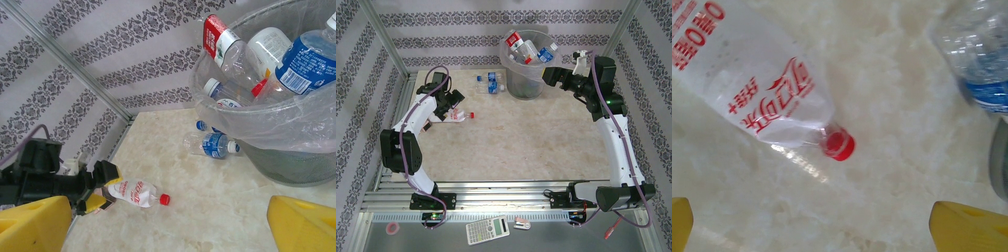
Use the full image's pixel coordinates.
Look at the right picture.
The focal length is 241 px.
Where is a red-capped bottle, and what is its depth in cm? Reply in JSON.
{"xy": [758, 92], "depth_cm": 16.6}
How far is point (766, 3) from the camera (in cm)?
19.9
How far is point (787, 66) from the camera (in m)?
0.166
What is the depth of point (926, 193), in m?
0.318
